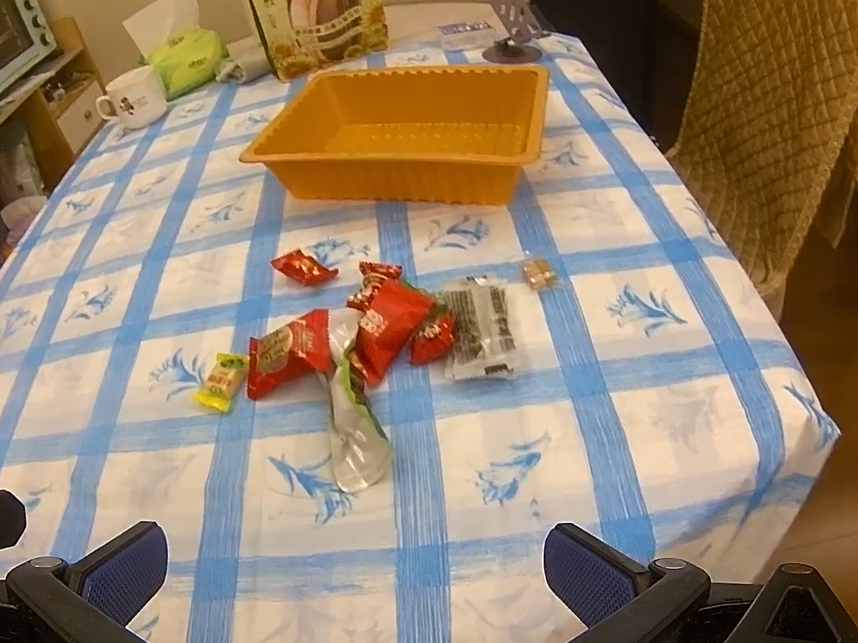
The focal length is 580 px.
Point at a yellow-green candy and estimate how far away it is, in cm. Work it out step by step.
Position in the image: (222, 381)
Opposite edges: (208, 409), (238, 354)
Size in pixels = sqrt((238 - 208)^2 + (409 - 354)^2) = 63 px
Real size ≈ 4.8 cm
Depth = focal length * real size / size in pixels = 580 * 4.8 / 63 = 44.2 cm
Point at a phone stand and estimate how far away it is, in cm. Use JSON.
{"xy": [516, 35], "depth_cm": 66.9}
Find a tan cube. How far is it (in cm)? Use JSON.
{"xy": [539, 274], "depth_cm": 41.4}
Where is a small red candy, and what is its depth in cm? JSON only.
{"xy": [302, 265], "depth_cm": 46.1}
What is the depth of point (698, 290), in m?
0.39
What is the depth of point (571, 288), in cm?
41.4
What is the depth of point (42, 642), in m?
0.07
